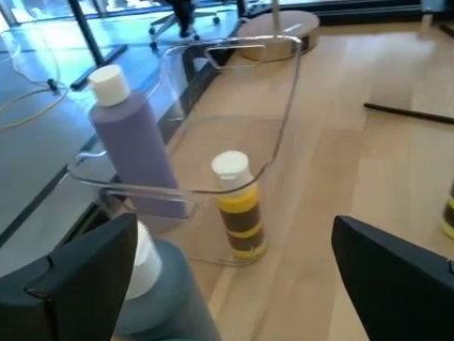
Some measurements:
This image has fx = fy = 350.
Between the grey bottle @ (x=161, y=293) and the lilac bottle @ (x=130, y=134), the object the gripper's fingertips would have to travel a shorter distance to reach is the grey bottle.
the depth move for the yellow bottle @ (x=237, y=208) to reach the grey bottle @ (x=161, y=293), relative to the camera, is closer
From the camera's view, the hand is located, with respect to the yellow bottle @ (x=237, y=208), on the left.
Vertical direction of the yellow bottle @ (x=237, y=208) from the lilac bottle @ (x=130, y=134) in the frame: down
